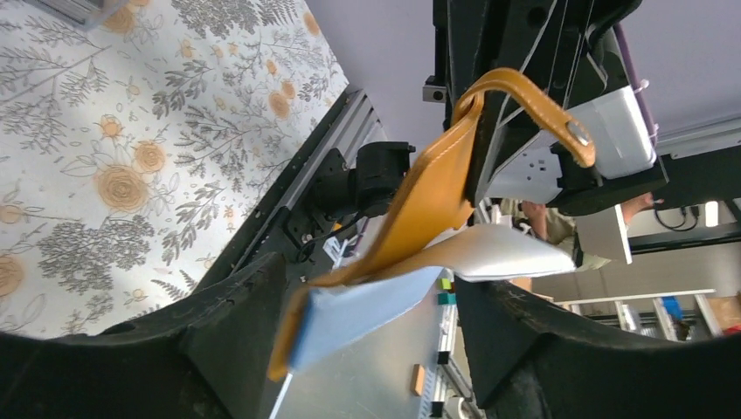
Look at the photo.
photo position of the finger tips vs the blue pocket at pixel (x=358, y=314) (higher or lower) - Higher.
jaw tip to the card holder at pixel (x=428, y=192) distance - 4.4 centimeters.
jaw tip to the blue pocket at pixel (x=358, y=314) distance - 2.8 centimeters.
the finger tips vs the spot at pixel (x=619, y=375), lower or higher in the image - Higher.
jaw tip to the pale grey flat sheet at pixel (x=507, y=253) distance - 5.5 centimeters.
